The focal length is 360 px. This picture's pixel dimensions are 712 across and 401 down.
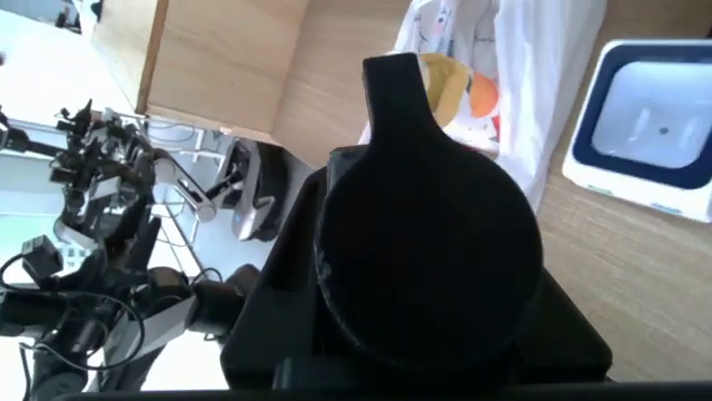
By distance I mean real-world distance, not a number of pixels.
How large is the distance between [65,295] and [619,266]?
63.1 cm

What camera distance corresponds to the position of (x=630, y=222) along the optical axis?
30.0 cm

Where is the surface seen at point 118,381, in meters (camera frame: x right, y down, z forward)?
(-0.327, 0.254, 0.501)

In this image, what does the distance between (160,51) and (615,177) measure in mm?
665

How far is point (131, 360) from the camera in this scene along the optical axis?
0.49 metres

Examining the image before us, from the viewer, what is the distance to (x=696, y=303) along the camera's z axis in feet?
0.87

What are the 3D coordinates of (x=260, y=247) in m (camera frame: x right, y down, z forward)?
(-0.520, 0.274, 2.034)

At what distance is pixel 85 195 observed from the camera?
4.407 feet

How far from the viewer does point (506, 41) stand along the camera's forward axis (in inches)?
11.76

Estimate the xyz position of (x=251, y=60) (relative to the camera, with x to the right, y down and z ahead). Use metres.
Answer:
(-0.196, -0.266, 0.699)

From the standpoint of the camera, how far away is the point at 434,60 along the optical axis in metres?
0.29

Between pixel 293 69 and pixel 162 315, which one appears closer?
pixel 162 315

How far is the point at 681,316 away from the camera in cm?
27.0

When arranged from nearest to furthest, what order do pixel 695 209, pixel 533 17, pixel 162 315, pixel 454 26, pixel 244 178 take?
1. pixel 695 209
2. pixel 533 17
3. pixel 454 26
4. pixel 162 315
5. pixel 244 178

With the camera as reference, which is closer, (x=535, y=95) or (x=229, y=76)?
(x=535, y=95)

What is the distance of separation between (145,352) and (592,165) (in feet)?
1.88

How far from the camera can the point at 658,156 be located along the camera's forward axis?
24.4 centimetres

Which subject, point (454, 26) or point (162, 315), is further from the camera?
point (162, 315)

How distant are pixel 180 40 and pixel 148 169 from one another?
3.287 ft

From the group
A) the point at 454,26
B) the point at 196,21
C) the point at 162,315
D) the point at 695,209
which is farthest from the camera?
the point at 196,21

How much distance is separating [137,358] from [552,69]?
60.8cm

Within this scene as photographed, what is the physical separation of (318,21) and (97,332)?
62.9cm

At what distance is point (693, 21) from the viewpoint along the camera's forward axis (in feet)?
0.95
